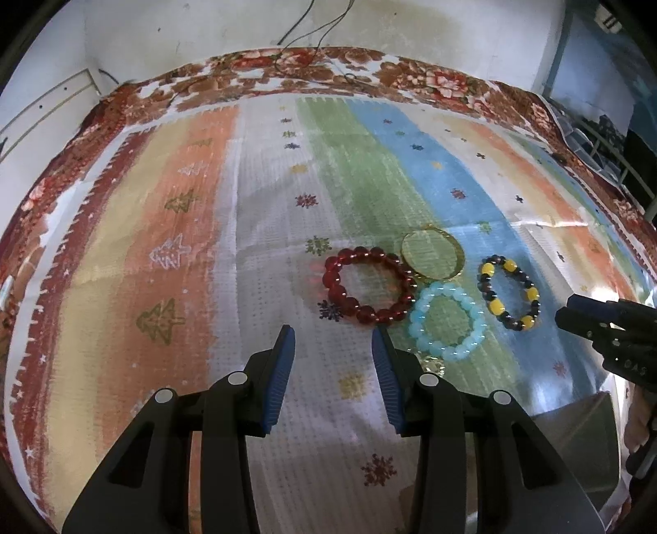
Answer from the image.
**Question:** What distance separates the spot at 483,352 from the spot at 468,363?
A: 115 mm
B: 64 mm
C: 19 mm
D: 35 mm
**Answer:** C: 19 mm

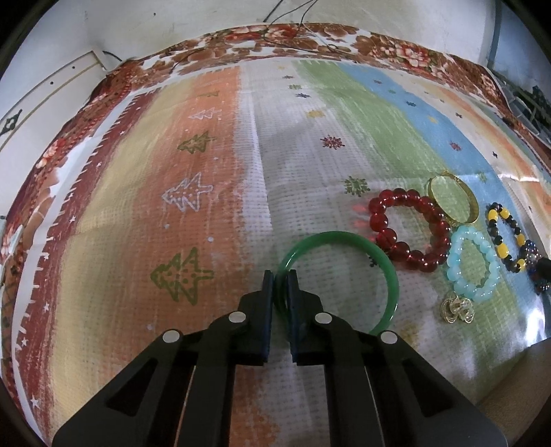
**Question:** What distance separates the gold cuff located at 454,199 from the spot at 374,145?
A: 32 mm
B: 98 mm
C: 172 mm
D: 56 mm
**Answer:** B: 98 mm

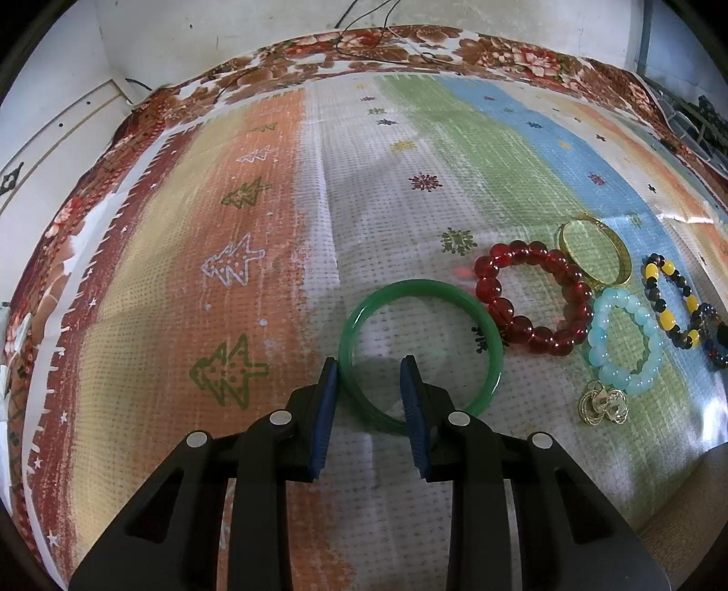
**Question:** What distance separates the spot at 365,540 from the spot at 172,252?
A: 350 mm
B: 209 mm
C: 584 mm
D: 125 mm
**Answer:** B: 209 mm

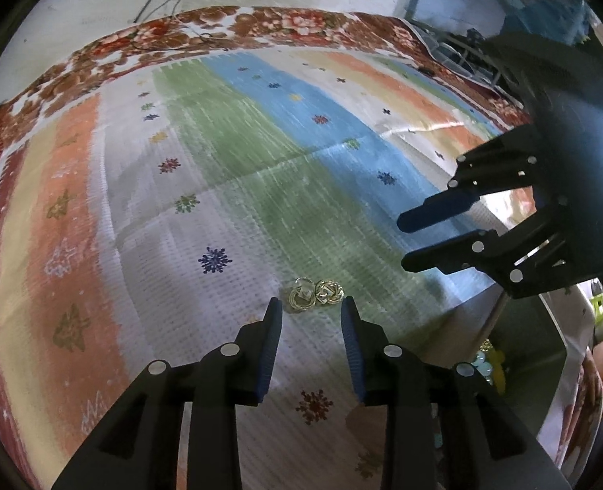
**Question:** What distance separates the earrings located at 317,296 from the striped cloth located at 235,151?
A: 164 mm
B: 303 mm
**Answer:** A: 164 mm

